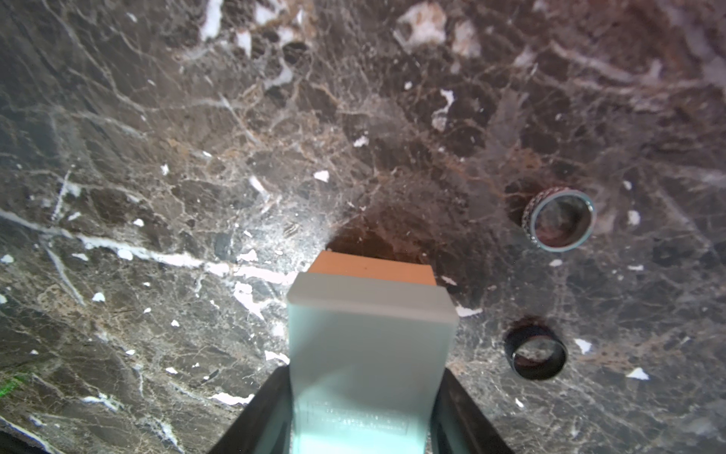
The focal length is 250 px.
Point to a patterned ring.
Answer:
(560, 220)

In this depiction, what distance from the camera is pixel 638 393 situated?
0.114 metres

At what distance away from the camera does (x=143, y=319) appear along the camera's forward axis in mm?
141

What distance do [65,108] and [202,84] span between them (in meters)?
0.066

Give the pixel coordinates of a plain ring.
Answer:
(536, 348)

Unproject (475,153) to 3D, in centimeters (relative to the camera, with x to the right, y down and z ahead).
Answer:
(4.3, -2.7, 9.4)

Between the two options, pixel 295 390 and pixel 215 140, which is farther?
pixel 215 140

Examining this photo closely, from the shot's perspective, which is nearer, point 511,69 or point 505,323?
point 511,69

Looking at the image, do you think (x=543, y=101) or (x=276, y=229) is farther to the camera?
(x=276, y=229)

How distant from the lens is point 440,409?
0.262 ft

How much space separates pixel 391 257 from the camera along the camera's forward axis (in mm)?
110

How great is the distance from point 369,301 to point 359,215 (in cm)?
4.2

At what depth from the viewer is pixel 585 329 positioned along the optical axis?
10.9 centimetres

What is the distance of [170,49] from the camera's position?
97mm

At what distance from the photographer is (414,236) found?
106mm

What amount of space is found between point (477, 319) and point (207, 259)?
0.129 m

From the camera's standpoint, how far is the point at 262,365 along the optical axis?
139 millimetres

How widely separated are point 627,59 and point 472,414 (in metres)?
0.111

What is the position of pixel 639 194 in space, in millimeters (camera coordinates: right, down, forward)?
(100, -13, 91)
